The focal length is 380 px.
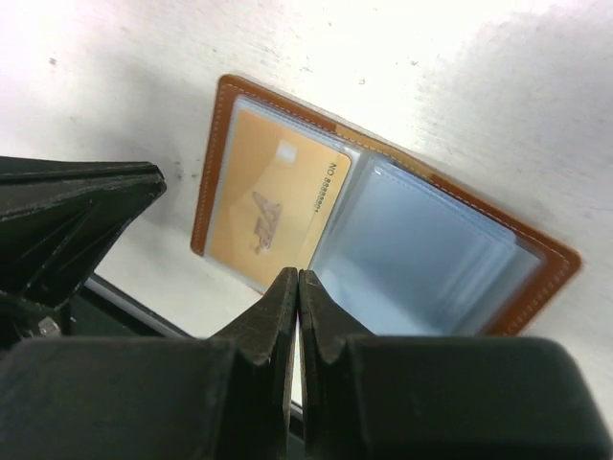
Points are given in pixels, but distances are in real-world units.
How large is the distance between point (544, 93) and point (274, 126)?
0.329 feet

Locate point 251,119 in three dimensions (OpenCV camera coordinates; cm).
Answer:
(-2.3, -4.8, 16.5)

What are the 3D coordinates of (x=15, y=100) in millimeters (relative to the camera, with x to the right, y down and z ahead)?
(-184, -82, 238)

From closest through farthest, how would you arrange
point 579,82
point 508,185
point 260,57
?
point 579,82 < point 508,185 < point 260,57

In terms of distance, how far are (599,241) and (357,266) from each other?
0.295 ft

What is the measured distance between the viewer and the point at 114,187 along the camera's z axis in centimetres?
17.2

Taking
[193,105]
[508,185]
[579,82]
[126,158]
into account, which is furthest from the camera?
[126,158]

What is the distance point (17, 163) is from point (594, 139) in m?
0.22

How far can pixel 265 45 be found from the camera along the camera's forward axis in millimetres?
157

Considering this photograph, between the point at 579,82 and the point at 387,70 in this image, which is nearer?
the point at 579,82

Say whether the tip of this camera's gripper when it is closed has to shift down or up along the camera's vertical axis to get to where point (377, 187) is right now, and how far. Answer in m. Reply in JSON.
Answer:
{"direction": "up", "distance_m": 0.035}

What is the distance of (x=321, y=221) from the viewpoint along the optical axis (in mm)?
170

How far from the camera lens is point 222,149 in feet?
0.60

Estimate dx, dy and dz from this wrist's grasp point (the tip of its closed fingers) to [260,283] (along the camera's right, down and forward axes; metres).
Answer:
(-0.021, 0.010, 0.051)

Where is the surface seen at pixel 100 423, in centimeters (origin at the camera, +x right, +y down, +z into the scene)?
(-1.6, 1.5, 2.9)

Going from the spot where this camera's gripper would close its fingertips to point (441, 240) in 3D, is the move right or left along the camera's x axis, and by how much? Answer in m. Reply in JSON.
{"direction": "right", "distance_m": 0.054}

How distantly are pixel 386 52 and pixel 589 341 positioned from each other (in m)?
0.14

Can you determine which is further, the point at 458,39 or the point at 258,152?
the point at 258,152

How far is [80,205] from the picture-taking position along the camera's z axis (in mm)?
164

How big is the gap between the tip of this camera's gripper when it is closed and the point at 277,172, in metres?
0.05

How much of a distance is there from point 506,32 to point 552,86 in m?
0.02

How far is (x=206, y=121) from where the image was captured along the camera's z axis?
185 mm

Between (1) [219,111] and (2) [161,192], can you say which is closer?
(1) [219,111]

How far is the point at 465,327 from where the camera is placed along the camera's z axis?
147 millimetres

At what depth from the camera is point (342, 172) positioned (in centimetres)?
15.7

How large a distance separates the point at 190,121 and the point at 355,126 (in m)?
0.09

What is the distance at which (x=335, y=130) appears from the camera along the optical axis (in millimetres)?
157
